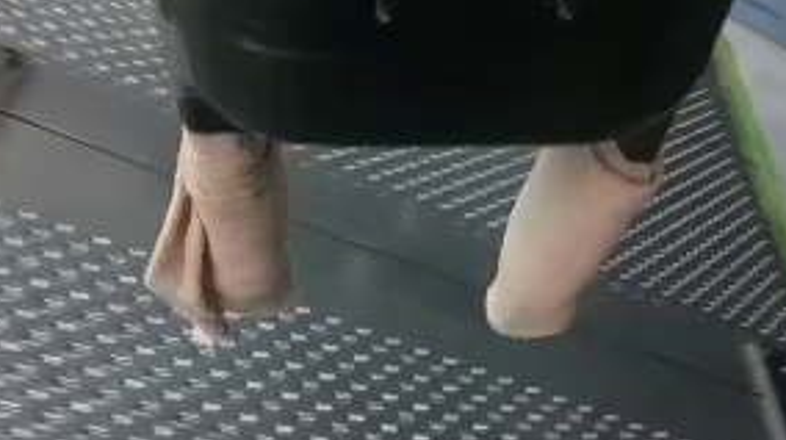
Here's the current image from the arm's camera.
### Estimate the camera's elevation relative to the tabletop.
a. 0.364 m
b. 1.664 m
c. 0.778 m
a

